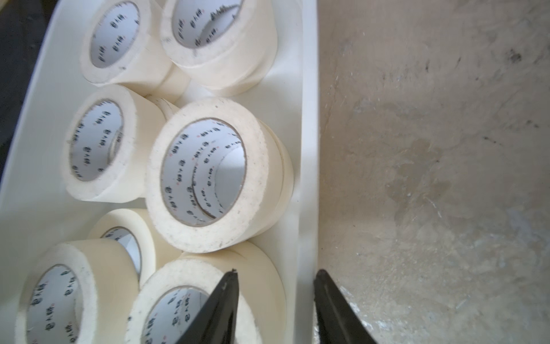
1. Tell me the along-axis distance from the gripper's tips to the tape roll at 220,178.
For the fingertips to be even with the tape roll at 220,178, the arm must advance 14.0 cm.
2. How far left or right should I steer the arm to line up with the tape roll at 220,178?
Laterally, the tape roll at 220,178 lies away from the gripper tips by 6.5 cm to the left.
